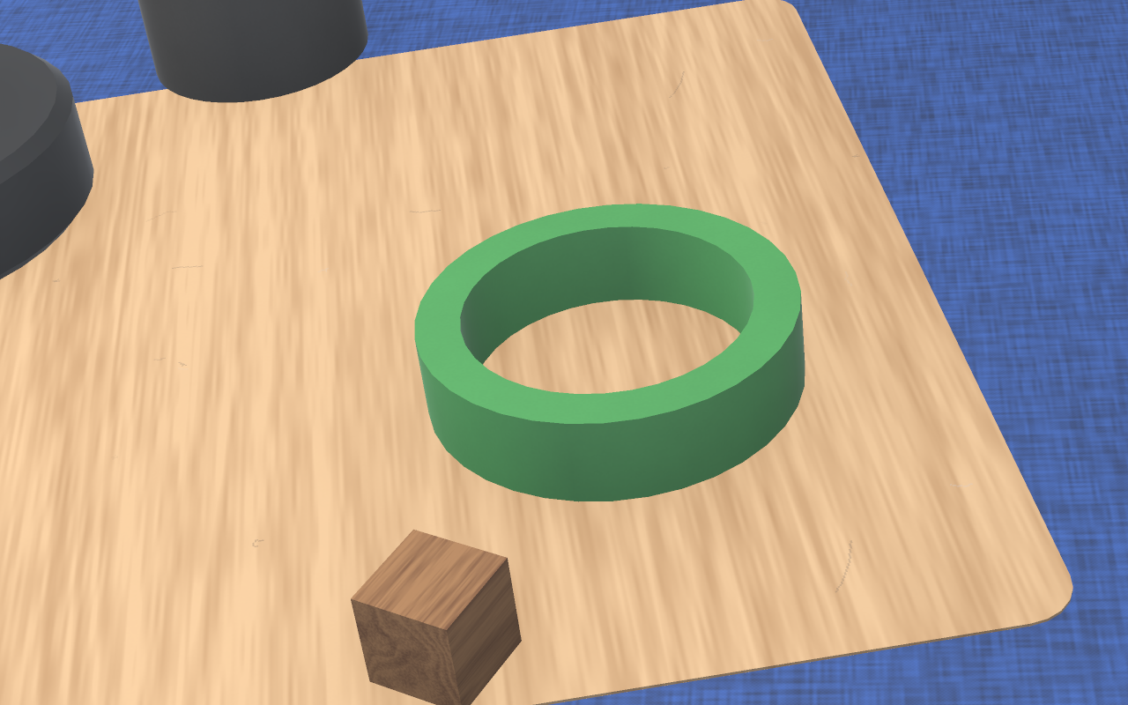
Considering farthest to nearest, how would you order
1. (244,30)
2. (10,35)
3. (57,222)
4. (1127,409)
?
(10,35)
(244,30)
(57,222)
(1127,409)

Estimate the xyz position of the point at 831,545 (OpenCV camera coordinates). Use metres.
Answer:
(0.062, 0.045, 0.475)

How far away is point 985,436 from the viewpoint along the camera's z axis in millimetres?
501

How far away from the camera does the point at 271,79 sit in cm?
69.0

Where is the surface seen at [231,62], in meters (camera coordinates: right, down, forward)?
(-0.112, -0.098, 0.685)

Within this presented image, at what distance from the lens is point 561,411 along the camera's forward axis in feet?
1.605

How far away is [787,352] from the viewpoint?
1.657 feet

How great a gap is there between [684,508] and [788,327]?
54mm

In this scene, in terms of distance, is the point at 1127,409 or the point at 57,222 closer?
the point at 1127,409

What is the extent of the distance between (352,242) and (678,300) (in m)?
0.107

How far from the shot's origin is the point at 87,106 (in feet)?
2.310

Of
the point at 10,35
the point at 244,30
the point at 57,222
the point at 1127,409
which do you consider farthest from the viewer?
the point at 10,35

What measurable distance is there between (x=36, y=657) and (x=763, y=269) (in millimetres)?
205

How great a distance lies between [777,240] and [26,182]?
0.224 metres

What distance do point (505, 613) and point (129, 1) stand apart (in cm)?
40.6

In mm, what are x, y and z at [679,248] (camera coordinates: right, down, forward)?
(31, -28, 552)

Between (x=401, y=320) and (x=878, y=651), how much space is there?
0.186 m

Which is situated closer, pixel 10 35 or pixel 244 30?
pixel 244 30

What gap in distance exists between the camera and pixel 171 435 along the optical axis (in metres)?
0.540

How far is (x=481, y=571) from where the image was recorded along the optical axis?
44.3 cm

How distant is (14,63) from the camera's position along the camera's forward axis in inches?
25.88

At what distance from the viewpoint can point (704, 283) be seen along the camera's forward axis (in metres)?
0.553

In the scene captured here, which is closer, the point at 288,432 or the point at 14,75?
the point at 288,432
